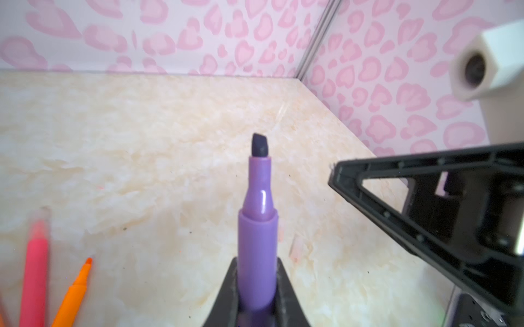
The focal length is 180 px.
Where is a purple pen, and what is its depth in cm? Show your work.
Position in the image: (257, 214)
Endpoints: (238, 222), (277, 223)
Size in the image = √((277 - 238)² + (223 - 222)²) = 39 px
True size ≈ 1.4 cm
Distance from the camera = focal length · true size / size in the image = 180 · 1.4 / 39 = 6.5 cm
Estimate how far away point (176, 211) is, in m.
0.278
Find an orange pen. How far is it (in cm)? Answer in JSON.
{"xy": [66, 310], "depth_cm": 17.5}
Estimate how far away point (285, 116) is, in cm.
54.8
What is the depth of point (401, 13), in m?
0.512
